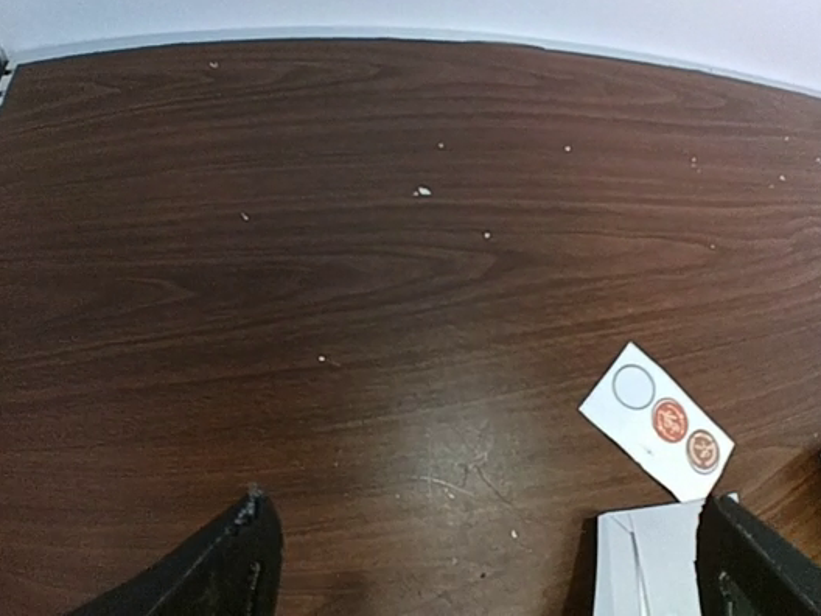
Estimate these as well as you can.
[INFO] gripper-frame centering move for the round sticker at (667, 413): right by 4.9in and down by 6.0in
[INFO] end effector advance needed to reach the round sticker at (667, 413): 8.0in
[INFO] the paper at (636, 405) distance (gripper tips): 10.5in
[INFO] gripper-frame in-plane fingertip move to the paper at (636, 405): right by 4.0in and down by 5.6in
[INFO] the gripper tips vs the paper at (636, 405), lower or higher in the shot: lower
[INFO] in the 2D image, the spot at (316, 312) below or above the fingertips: above
